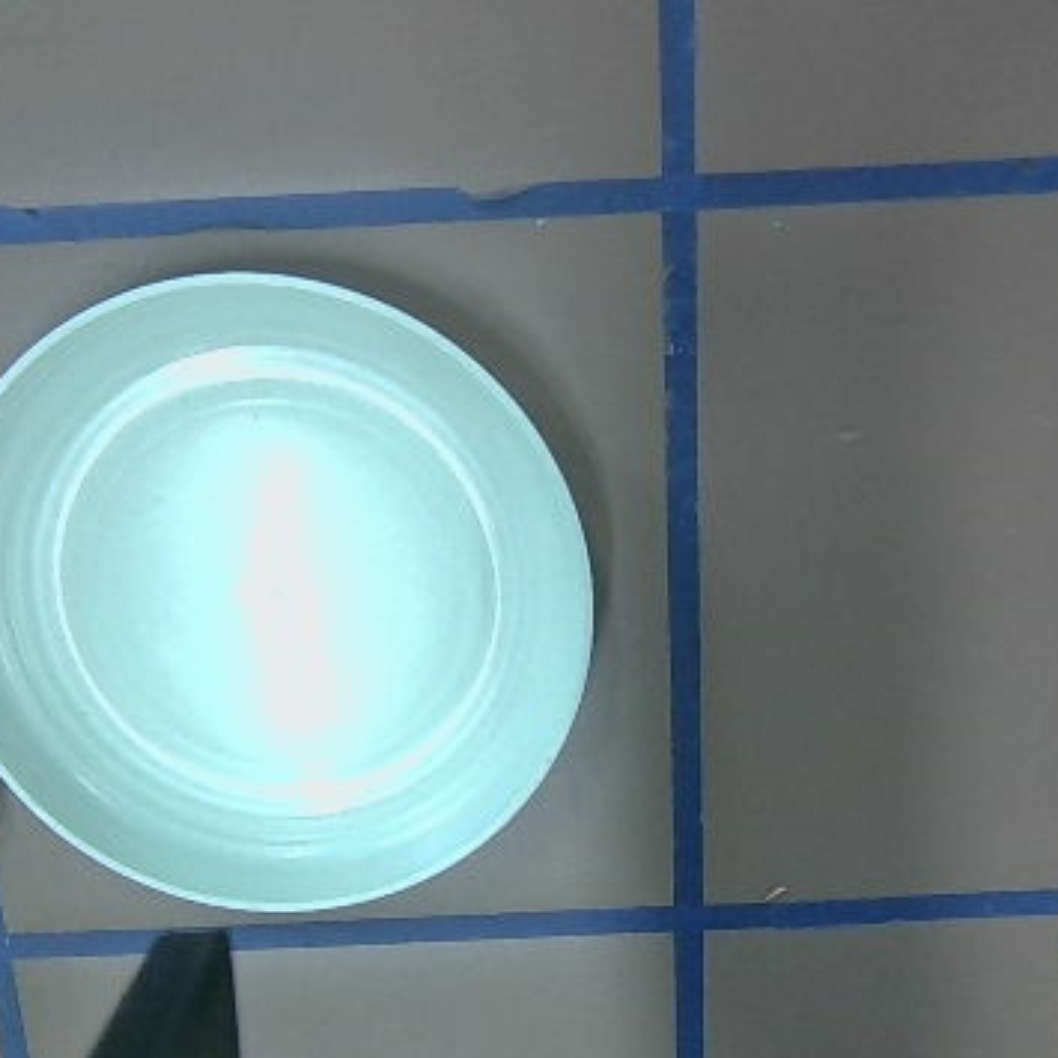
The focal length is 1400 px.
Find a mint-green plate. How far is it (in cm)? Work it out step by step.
Location: (266, 591)
Endpoints: (260, 275), (260, 907)
Span in the image = 907 - 275 = 632 px
Real span ≈ 19.4 cm
Depth = focal length · real span / span in the image = 1400 · 19.4 / 632 = 43.0 cm
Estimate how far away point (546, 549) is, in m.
0.415
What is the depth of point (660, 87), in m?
0.392
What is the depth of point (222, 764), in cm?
44.5
